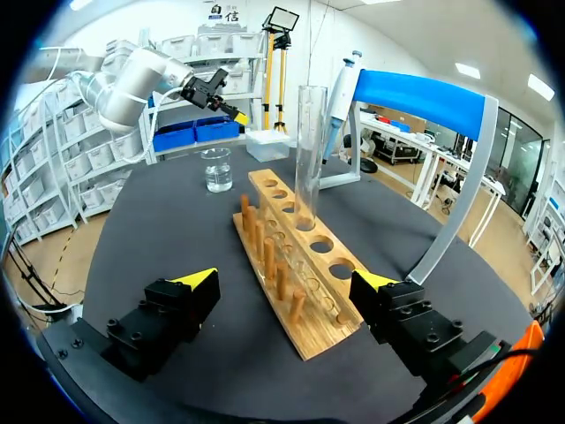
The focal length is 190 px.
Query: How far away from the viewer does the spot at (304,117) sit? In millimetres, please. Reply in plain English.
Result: The distance between the lens and the spot at (304,117) is 117 mm.
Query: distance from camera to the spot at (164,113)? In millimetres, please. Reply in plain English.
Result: The camera is separated from the spot at (164,113) by 1608 mm.
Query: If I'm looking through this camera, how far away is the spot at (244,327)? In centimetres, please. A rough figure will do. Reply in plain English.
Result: The spot at (244,327) sits 16 cm from the camera.
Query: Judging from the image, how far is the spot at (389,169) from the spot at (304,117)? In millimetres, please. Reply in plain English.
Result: Straight-line distance, the spot at (389,169) to the spot at (304,117): 3080 mm.
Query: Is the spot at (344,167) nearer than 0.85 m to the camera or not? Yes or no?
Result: Yes.
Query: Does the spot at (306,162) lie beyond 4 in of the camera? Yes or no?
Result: Yes.
